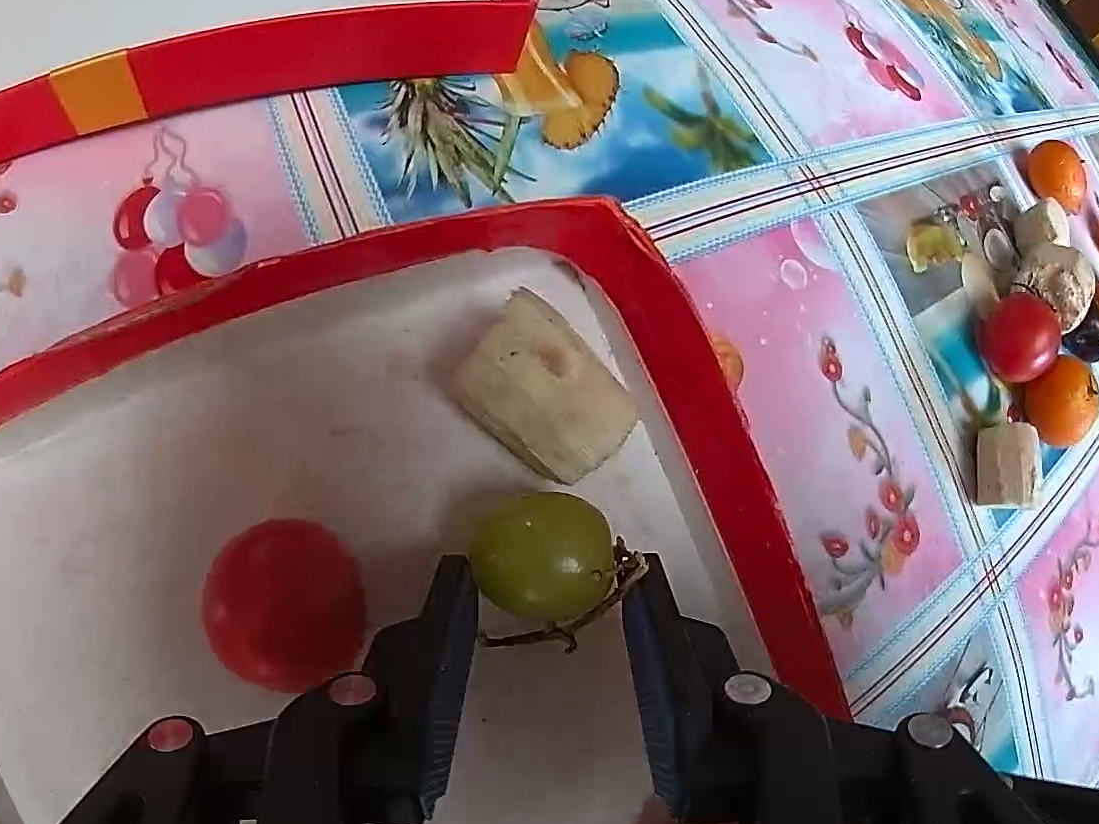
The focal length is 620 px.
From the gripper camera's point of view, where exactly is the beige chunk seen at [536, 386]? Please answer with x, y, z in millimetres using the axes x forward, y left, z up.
(120, 2, 5)
